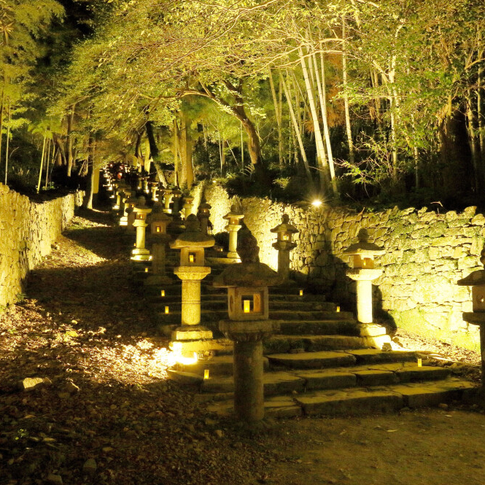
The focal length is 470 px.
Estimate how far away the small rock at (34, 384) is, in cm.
435.5
